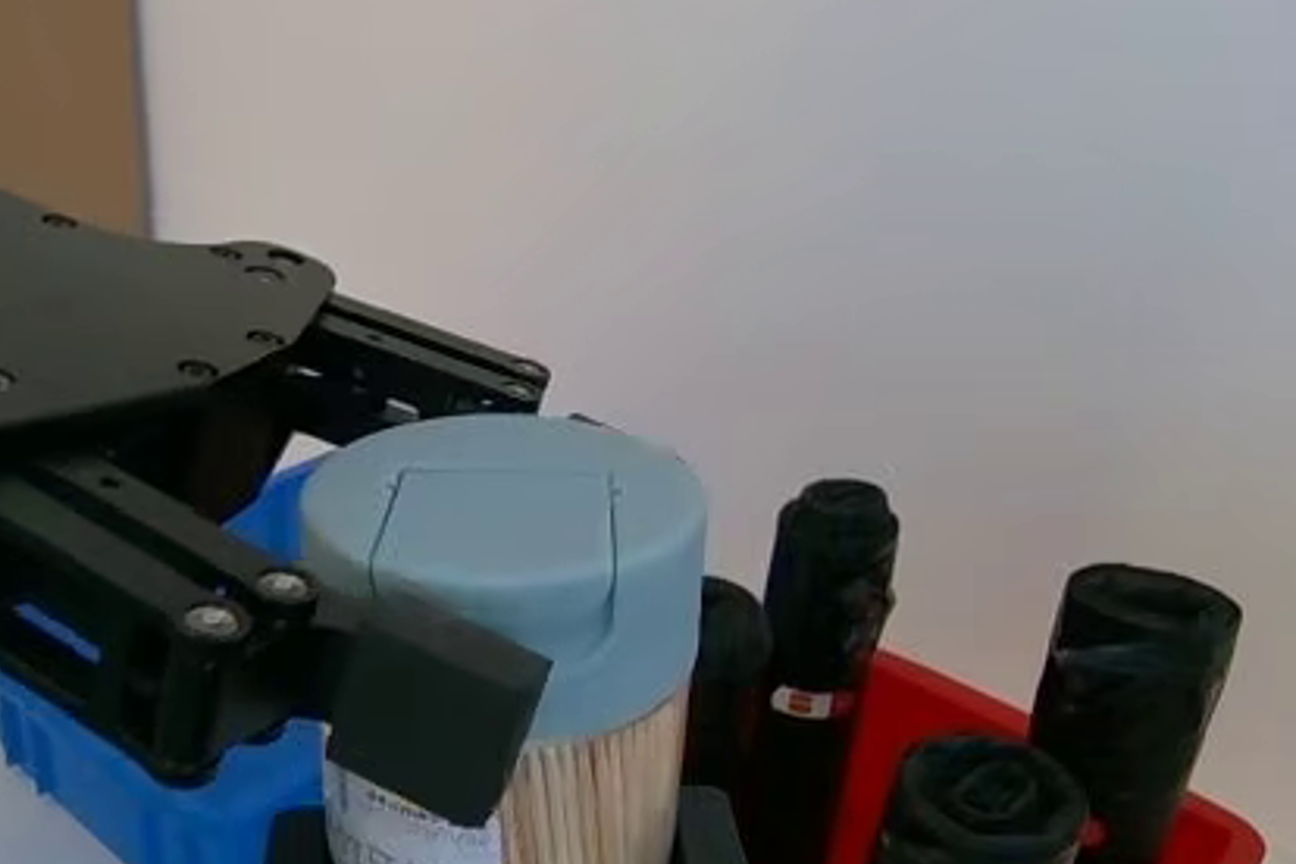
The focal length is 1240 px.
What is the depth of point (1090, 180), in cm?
47.1
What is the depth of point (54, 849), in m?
0.463
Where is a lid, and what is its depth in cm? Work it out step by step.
Pixel: (555, 530)
Opposite edges: (324, 577), (699, 577)
Apparent span = 699 − 324 = 375 px
Physical span ≈ 3.5 cm
Distance = focal length × physical span / apparent span = 1240 × 3.5 / 375 = 11.6 cm
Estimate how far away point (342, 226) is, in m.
0.786
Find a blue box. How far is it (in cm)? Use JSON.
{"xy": [195, 843], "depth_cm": 40.4}
